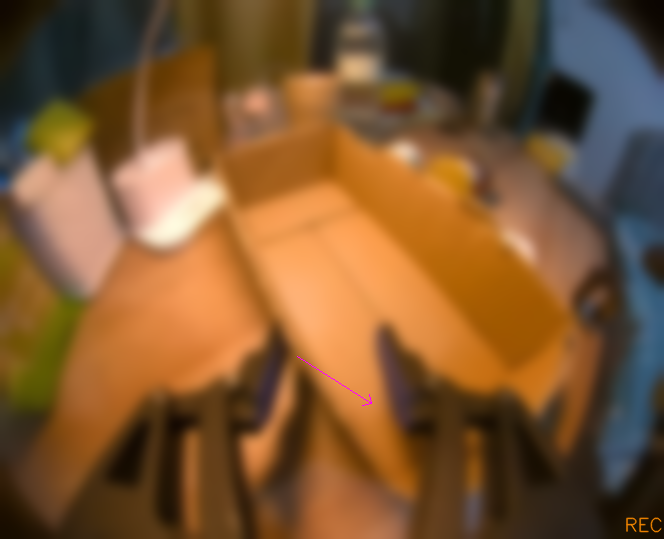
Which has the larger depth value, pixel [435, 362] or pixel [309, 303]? pixel [309, 303]
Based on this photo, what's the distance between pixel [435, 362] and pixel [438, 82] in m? 1.24
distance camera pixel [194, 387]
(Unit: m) 0.13
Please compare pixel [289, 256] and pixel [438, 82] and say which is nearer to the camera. pixel [289, 256]
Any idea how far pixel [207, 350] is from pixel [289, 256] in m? 0.09
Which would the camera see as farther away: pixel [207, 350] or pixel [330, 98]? pixel [330, 98]
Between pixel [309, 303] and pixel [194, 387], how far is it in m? 0.10
